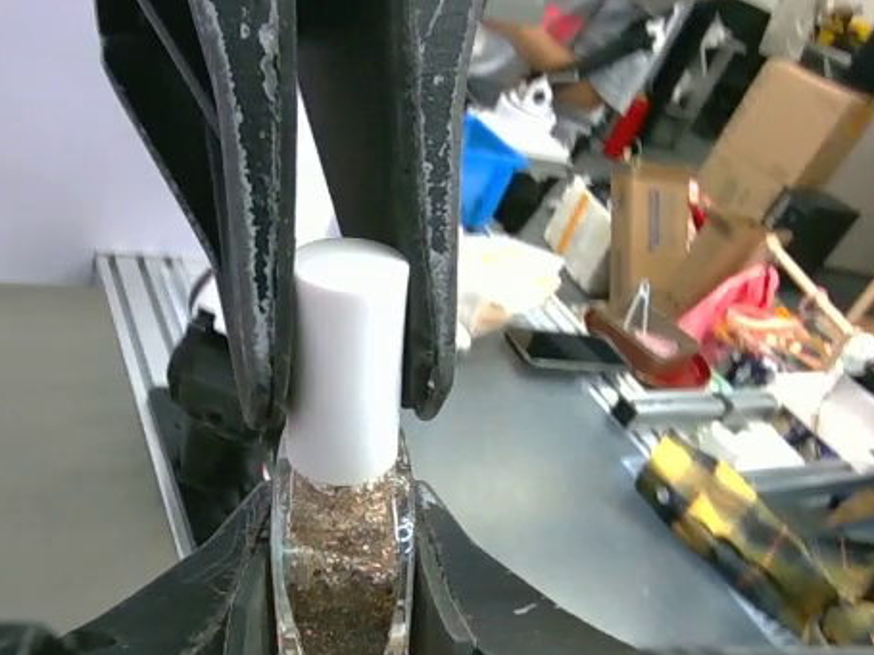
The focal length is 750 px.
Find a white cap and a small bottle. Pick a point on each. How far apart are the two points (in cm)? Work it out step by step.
White cap: at (352, 283), depth ≈ 8.7 cm
Small bottle: at (342, 485), depth ≈ 10.2 cm
Gap in the image plane ≈ 2.5 cm
Depth gap = 10.2 - 8.7 = 1.5 cm
Straight-line distance = sqrt(gap in the image plane^2 + depth gap^2) = sqrt(2.5^2 + 1.5^2) = 2.9 cm
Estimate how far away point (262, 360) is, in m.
0.093
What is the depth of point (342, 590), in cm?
10.3
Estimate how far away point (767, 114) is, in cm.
345.4
